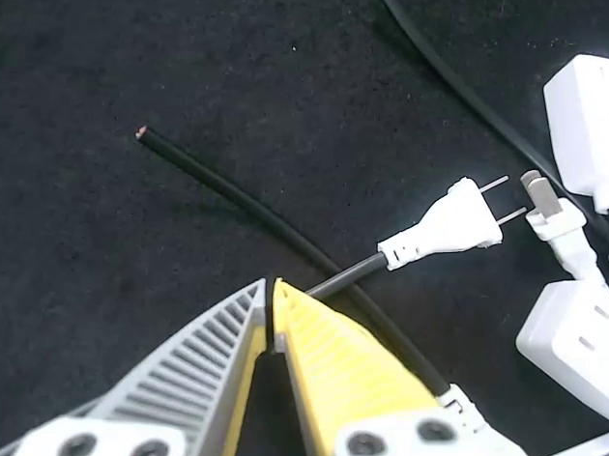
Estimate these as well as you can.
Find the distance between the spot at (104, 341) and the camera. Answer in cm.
~13.2 centimetres
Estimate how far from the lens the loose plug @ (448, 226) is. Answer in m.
~0.144 metres
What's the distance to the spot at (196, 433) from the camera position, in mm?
~76 millimetres
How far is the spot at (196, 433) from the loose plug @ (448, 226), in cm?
~10.1 centimetres
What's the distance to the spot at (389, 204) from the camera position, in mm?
~153 millimetres
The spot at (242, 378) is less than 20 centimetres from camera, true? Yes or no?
yes
